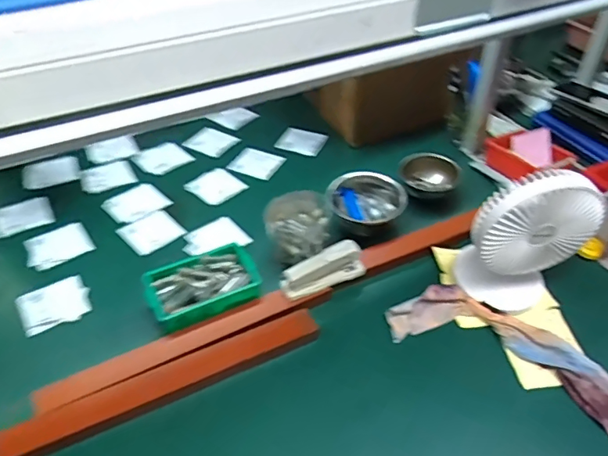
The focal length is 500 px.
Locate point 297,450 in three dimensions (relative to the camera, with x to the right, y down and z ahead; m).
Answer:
(-0.009, 0.327, 0.725)

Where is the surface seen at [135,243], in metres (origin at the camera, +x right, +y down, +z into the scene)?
(-0.279, 0.027, 0.855)

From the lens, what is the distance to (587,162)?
0.934m

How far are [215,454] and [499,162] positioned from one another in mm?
704

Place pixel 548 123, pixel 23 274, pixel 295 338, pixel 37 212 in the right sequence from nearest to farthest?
1. pixel 295 338
2. pixel 23 274
3. pixel 37 212
4. pixel 548 123

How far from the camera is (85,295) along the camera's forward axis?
0.773 m

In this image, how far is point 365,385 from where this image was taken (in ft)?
2.297

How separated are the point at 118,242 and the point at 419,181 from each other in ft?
1.759

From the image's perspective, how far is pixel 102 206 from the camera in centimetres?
92.6

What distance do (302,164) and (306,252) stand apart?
29.7cm

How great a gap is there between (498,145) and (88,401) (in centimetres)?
78.8

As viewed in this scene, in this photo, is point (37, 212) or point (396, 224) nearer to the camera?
point (396, 224)

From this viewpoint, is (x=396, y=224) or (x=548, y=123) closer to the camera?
(x=396, y=224)

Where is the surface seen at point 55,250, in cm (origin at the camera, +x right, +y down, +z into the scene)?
(-40.2, 3.8, 84.5)

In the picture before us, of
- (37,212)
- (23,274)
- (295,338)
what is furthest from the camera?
(37,212)

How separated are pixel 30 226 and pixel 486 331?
2.516 feet

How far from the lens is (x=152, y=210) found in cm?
91.0

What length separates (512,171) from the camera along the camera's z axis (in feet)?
3.001

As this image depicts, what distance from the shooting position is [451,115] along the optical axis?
3.291ft

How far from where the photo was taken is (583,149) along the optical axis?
3.162 feet

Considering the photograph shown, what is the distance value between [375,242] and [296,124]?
0.392 m

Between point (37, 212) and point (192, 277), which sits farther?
point (37, 212)

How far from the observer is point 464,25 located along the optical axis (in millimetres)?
416
